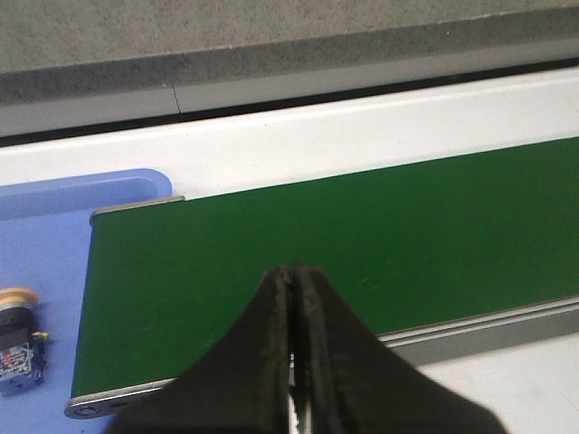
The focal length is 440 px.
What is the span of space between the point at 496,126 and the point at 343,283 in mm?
311

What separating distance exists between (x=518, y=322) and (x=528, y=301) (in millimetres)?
16

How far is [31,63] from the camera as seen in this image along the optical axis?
1.494ft

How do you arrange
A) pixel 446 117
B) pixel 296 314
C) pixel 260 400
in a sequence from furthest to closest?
pixel 446 117
pixel 296 314
pixel 260 400

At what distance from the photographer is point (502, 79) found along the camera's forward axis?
22.26 inches

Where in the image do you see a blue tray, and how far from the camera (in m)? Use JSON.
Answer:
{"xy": [46, 262], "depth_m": 0.407}

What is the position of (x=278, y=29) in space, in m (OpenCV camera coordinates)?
(-0.014, -0.188, 0.500)

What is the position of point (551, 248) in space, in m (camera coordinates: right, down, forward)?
(0.196, 0.039, 0.336)

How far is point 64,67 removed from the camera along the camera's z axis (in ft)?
1.496

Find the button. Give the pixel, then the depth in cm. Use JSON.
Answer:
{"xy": [19, 338], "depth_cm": 33.5}

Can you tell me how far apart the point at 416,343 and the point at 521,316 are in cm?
7.6

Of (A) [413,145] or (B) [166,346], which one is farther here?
(A) [413,145]

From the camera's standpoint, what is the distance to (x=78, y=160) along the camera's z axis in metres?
0.494

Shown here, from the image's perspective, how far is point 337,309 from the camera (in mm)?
94

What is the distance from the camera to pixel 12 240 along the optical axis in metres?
0.423

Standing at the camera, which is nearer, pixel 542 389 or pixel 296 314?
pixel 296 314

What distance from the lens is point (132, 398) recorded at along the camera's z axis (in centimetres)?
27.9

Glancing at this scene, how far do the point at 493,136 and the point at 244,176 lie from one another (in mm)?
282

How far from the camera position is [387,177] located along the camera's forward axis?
0.384 metres
